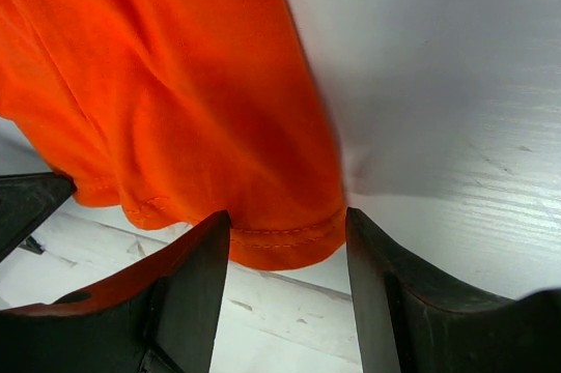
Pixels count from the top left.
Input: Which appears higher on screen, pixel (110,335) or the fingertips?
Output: the fingertips
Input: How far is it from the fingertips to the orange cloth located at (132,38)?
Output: roughly 8.0cm
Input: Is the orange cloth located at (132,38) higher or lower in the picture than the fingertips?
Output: higher
